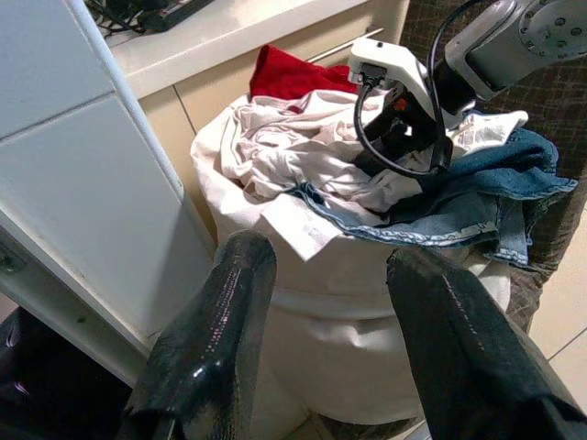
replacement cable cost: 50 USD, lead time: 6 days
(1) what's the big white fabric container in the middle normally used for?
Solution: holding laundry
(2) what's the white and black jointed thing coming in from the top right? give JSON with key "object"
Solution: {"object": "robot arm"}
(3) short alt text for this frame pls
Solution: Robot arm reaching into a pile of clothes
(4) Could you estimate how far the surface at (162, 79) is from the camera?
Solution: The depth is 0.510 metres.
(5) How far away from the viewer does the surface at (414, 369) sit?
Solution: Estimated at 0.085 metres.
(6) So how far away from us is the bag at (321, 303) in this picture?
Solution: I'd estimate 0.321 metres.
(7) Depth ordering question: the surface at (15, 246) in front of the surface at (133, 266) relative to the camera? (Y/N)
Solution: Y.
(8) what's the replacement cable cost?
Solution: 50 USD
